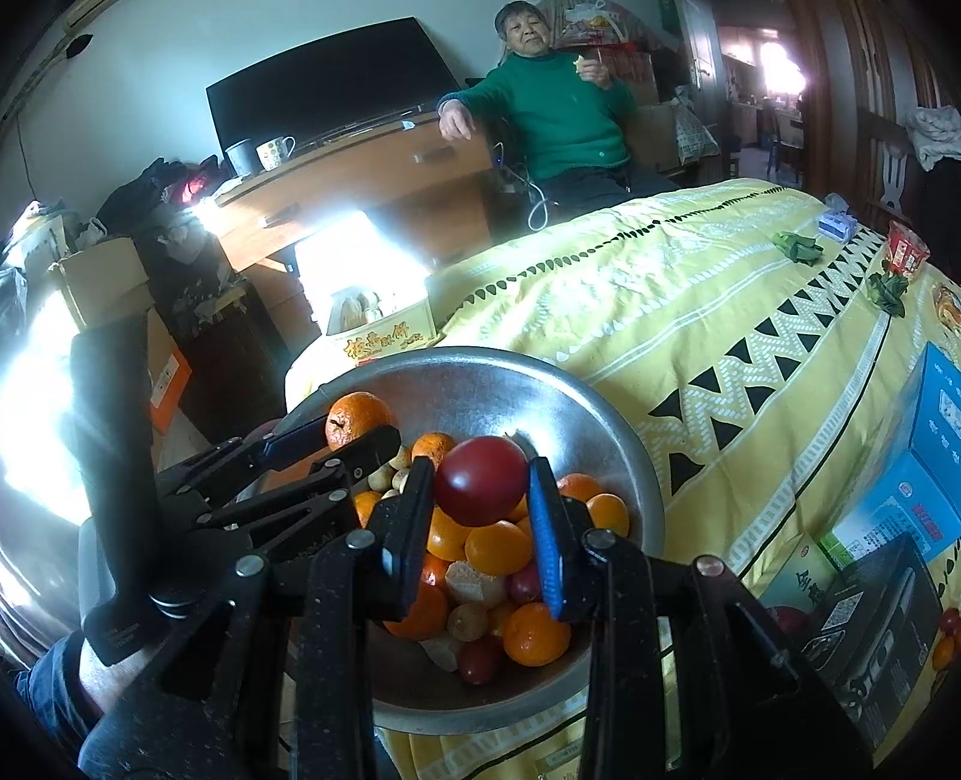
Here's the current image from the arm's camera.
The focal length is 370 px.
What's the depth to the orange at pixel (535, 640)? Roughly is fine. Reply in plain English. The depth of the orange at pixel (535, 640) is 15 centimetres.
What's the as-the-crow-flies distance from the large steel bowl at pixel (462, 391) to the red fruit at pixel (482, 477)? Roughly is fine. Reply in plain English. The vector from the large steel bowl at pixel (462, 391) to the red fruit at pixel (482, 477) has a length of 21 centimetres.
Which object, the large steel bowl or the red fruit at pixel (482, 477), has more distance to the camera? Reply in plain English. Of the large steel bowl and the red fruit at pixel (482, 477), the one with the larger depth is the large steel bowl.
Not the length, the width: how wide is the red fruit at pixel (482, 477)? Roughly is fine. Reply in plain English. A gripper closing on the red fruit at pixel (482, 477) needs an opening of about 3 centimetres.
